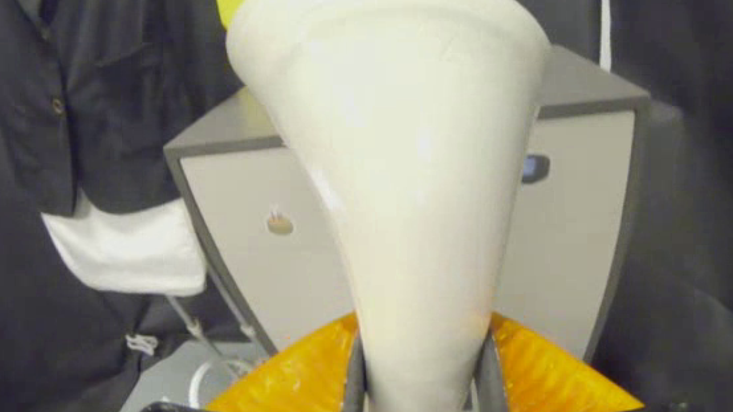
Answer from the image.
(1) What distance is there between pixel <115, 388> and pixel <628, 294>?
a: 184 cm
b: 110 cm
Solution: a: 184 cm
(2) What's the depth of pixel <96, 331> in this frame?
a: 47 cm
b: 240 cm
c: 139 cm
d: 80 cm
Solution: c: 139 cm
(3) Is pixel <220, 31> in excess of 30 cm from the lens?
a: Yes
b: No
Solution: a: Yes
(4) which of pixel <628, 294> and pixel <583, 196> does the camera see from farther away
a: pixel <583, 196>
b: pixel <628, 294>
Solution: b: pixel <628, 294>
(5) Where along the depth axis is pixel <442, 376>, counting from the camera?
a: 5 cm
b: 12 cm
c: 8 cm
Solution: b: 12 cm
(6) From pixel <174, 268>, how far is pixel <96, 331>?
a: 188 cm
b: 118 cm
Solution: b: 118 cm
(7) Distance of pixel <583, 196> relative to pixel <442, 376>?
a: 78 cm
b: 43 cm
c: 258 cm
d: 142 cm
Solution: b: 43 cm
